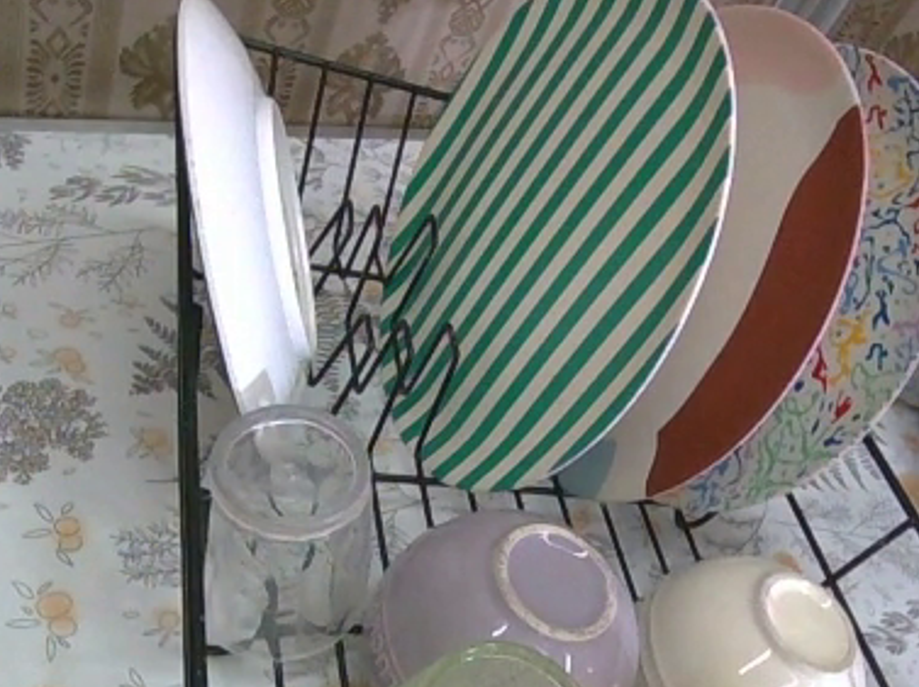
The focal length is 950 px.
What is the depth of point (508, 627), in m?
0.340
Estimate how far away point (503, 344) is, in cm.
43.3
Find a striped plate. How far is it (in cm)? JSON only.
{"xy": [571, 176], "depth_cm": 41.8}
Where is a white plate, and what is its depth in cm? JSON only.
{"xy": [230, 123], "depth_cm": 33.5}
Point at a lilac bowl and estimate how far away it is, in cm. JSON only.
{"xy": [496, 573], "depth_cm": 35.1}
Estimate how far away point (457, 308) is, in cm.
47.0
